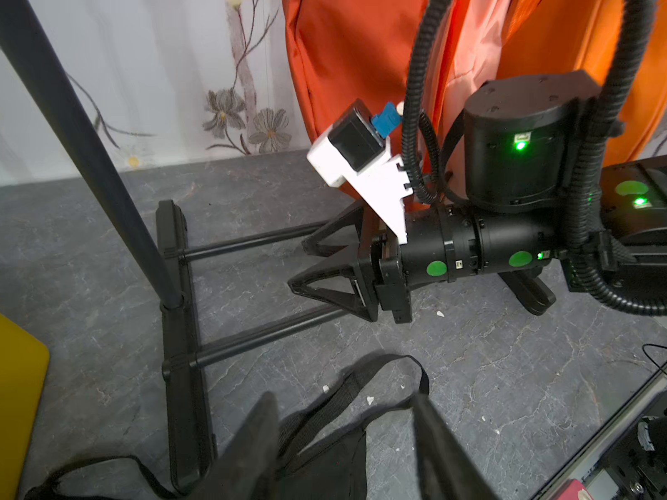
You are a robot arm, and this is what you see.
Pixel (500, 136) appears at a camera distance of 14.2cm.
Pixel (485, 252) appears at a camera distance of 18.8cm.
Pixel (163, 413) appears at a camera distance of 32.0cm.
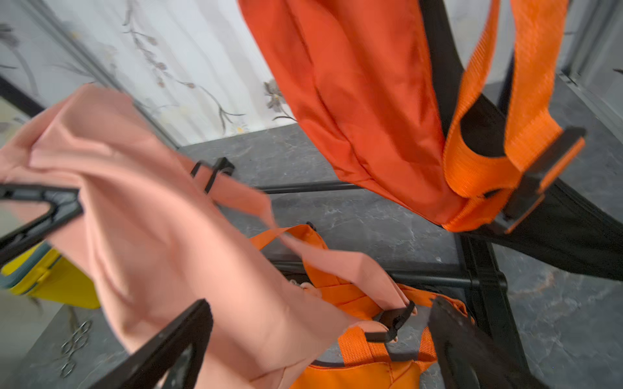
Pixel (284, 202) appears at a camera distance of 49.3cm.
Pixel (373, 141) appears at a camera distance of 20.0cm.
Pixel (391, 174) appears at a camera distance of 20.4cm.
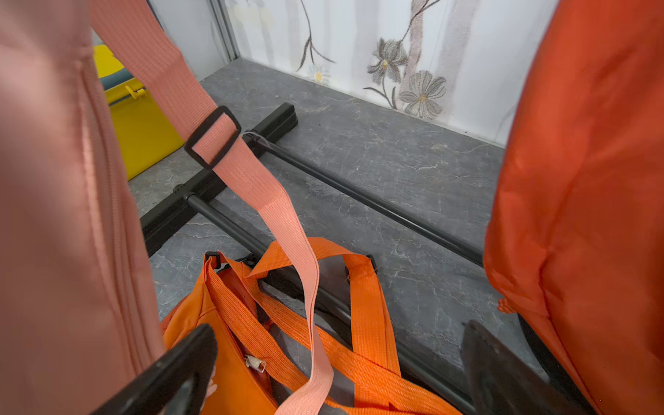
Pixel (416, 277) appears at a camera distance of 36.0cm.
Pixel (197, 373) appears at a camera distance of 8.8cm.
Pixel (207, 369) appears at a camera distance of 9.5cm.
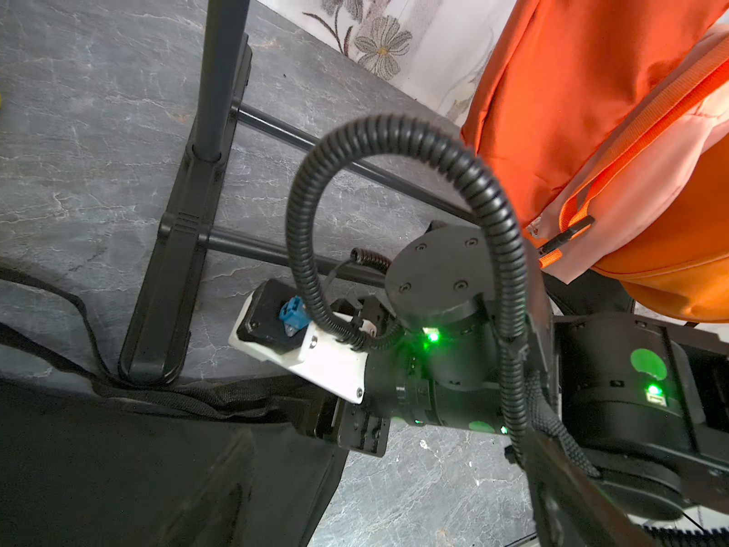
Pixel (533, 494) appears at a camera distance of 8.5cm.
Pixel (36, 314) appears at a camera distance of 22.7cm.
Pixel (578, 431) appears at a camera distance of 13.6cm.
